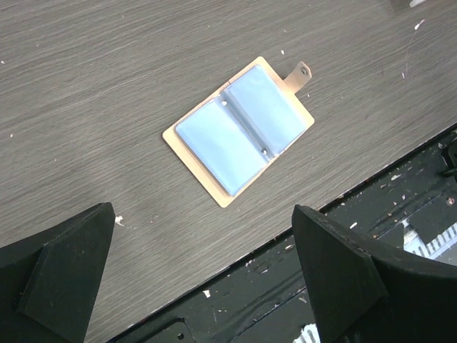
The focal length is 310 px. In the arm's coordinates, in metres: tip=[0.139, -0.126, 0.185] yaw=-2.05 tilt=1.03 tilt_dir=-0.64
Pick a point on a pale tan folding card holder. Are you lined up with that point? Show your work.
Pale tan folding card holder: at (239, 132)
Spot straight below the gripper: (160, 213)
Error right in the image: about 0.084 m
Error up in the image: about 0.089 m
Image right, in the arm's axes = (cos(yaw), sin(yaw)) = (cos(-2.05), sin(-2.05)) = (-0.461, -0.887)
Image up, in the arm's axes = (-sin(yaw), cos(yaw)) = (0.887, -0.461)
Move = error right * image right + error up * image up = 0.084 * (-0.461, -0.887) + 0.089 * (0.887, -0.461) = (0.040, -0.116) m
Goal = tip + move = (0.139, -0.126) + (0.040, -0.116) = (0.179, -0.242) m
Length of the move = sqrt(0.040^2 + (-0.116)^2) = 0.123 m
Lined up (within 0.02 m)? 0.123 >= 0.02, so no
